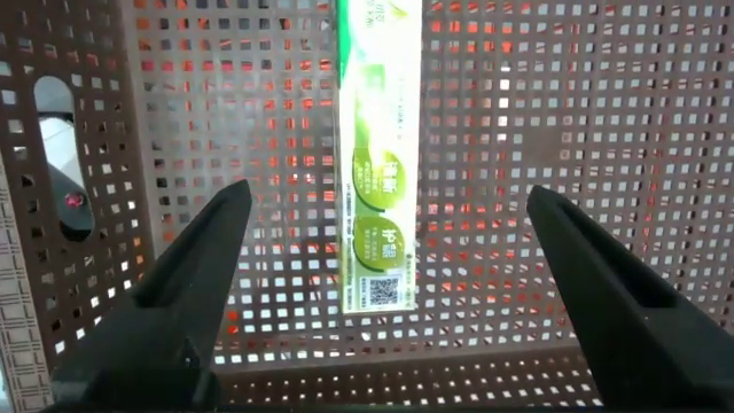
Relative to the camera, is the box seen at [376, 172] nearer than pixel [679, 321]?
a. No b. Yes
a

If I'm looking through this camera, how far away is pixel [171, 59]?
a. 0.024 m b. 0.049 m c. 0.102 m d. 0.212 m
d

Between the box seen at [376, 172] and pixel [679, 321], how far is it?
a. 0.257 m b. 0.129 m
b

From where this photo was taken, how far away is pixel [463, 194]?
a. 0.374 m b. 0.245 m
b

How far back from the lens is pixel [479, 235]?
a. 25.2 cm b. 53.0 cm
a

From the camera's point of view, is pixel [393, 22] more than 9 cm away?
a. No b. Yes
b

